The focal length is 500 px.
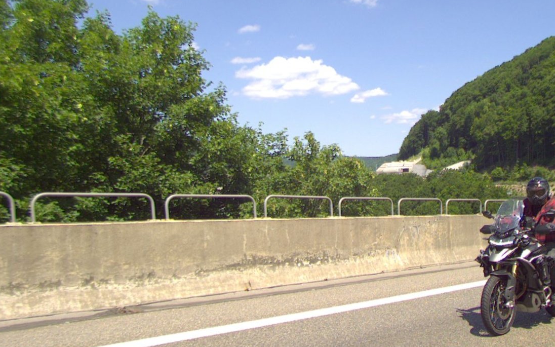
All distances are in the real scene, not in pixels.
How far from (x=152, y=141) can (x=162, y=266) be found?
960cm

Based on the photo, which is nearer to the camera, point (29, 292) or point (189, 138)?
point (29, 292)

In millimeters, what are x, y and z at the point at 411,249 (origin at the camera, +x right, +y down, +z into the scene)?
(3105, 1681, 11307)

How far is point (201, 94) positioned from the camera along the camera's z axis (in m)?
14.6

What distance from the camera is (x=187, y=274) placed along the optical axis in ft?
26.4

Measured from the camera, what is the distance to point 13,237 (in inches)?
266

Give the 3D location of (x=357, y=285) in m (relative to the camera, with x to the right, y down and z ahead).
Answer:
(1.44, 1.93, 8.81)

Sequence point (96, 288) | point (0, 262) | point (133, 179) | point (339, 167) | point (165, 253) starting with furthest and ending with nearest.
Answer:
point (339, 167) > point (133, 179) > point (165, 253) > point (96, 288) > point (0, 262)

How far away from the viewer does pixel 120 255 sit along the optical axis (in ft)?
24.6

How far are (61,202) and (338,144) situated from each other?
912cm

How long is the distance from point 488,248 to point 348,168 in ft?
34.5

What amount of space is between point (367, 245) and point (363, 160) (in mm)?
8049

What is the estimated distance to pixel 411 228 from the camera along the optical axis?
1135 cm

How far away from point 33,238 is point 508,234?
19.8 feet

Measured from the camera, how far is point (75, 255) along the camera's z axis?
716 centimetres

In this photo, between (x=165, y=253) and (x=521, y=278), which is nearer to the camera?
(x=521, y=278)

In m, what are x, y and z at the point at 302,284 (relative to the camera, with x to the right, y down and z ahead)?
(0.46, 1.90, 8.88)

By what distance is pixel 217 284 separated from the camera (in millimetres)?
8218

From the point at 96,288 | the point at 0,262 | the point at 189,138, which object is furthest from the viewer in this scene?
the point at 189,138

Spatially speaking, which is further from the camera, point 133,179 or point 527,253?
point 133,179

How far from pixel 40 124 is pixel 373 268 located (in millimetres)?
8716

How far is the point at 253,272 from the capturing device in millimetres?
8702

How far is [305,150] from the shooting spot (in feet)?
57.6
